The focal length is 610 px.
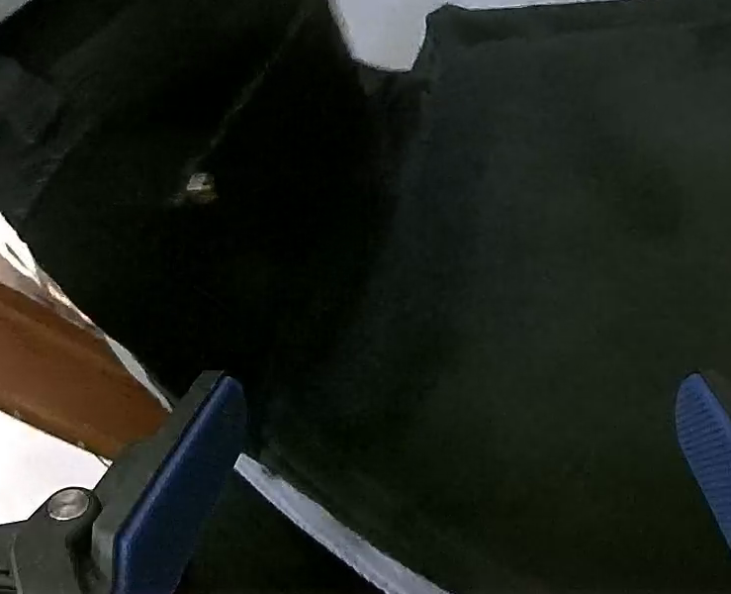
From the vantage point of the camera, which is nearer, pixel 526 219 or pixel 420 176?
pixel 526 219

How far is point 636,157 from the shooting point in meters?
0.156

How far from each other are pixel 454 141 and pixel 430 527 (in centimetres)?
14.1

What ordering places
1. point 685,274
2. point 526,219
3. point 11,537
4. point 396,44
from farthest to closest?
point 396,44 → point 526,219 → point 685,274 → point 11,537

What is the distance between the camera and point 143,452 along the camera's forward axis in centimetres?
8.8

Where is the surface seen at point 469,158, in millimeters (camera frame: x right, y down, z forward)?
(37, -50, 214)

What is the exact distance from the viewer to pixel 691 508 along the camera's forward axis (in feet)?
0.366

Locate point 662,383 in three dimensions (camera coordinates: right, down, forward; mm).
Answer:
(67, 22, 128)

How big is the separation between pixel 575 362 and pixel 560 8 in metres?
0.152

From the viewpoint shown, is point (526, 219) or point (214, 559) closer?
point (526, 219)

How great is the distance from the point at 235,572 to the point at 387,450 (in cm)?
13.0

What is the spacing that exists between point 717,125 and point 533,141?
6.6 centimetres

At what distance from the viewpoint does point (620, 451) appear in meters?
0.129

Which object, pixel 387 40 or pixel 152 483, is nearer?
pixel 152 483

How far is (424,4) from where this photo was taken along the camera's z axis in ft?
1.202

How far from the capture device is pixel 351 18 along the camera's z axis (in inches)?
18.47

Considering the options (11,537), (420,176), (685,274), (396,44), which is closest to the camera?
(11,537)

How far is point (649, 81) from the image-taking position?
0.165 m

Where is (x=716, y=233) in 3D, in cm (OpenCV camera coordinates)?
(8.5, -1.4, 13.0)

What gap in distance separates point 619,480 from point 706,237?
63mm

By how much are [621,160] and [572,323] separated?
0.051 m

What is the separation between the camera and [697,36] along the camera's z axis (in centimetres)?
15.6

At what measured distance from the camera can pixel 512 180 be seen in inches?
7.58
